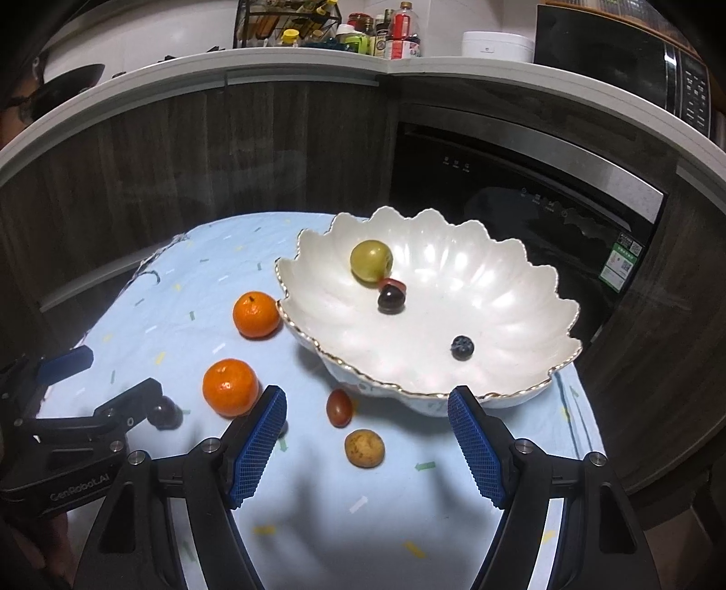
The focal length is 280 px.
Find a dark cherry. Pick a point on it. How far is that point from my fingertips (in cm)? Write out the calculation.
Where the fingertips would meet: pixel (367, 389), depth ≈ 12.9 cm
Dark cherry: pixel (391, 300), depth ≈ 27.3 cm
Ahead = object depth - fingertip depth = 27.3 - 12.9 = 14.4 cm
Right of the fingertips ≈ 2.5 cm
Down from the fingertips ≈ -4.9 cm
Straight-line distance = sqrt(ahead^2 + right^2 + down^2) = sqrt(14.4^2 + 2.5^2 + (-4.9)^2) = 15.4 cm
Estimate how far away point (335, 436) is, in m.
0.187
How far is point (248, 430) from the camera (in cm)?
8.2
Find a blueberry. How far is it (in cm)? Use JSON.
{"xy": [462, 347], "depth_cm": 23.6}
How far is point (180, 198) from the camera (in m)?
0.453
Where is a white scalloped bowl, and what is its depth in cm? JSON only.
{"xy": [472, 285], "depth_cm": 32.1}
